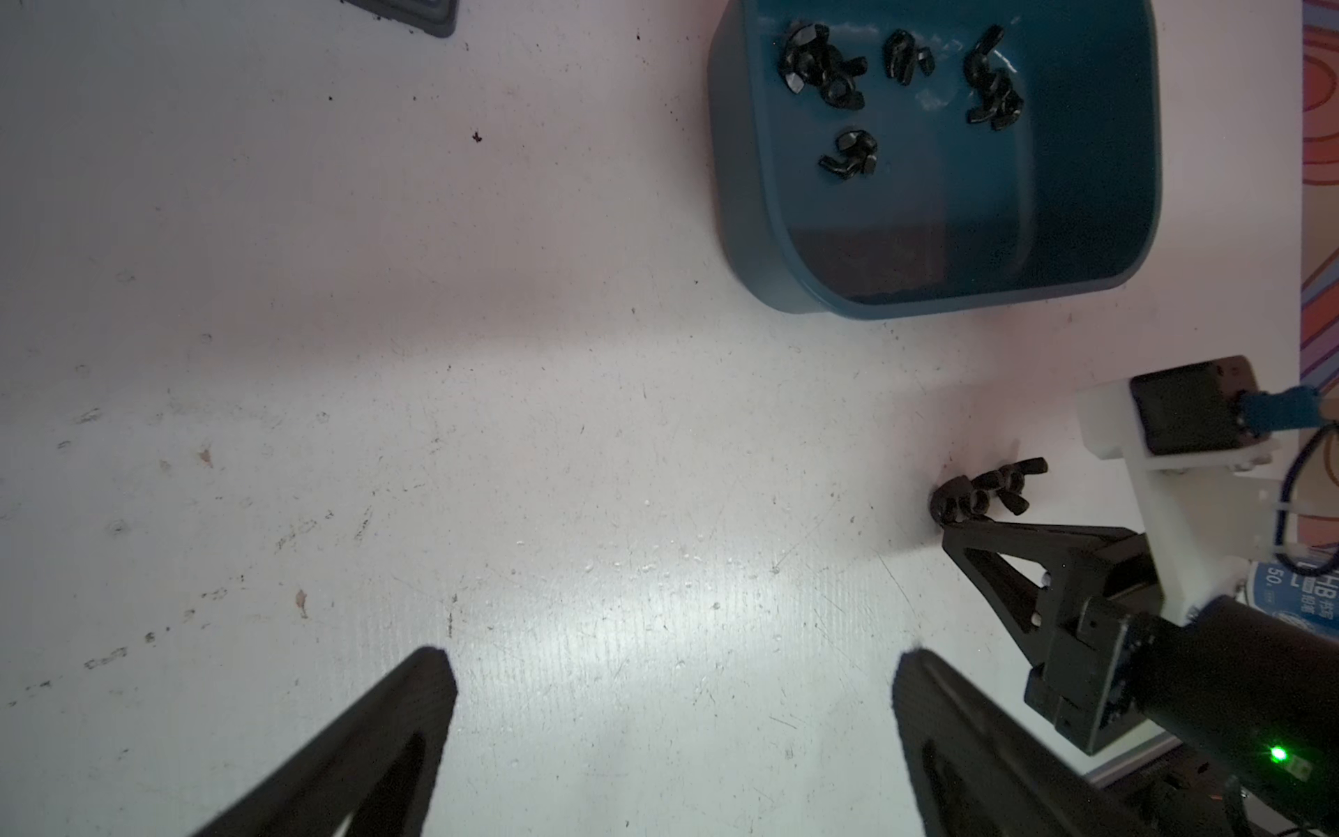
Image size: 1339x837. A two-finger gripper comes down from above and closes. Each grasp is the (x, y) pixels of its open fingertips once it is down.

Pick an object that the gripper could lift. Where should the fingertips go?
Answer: [[826, 223], [868, 98]]

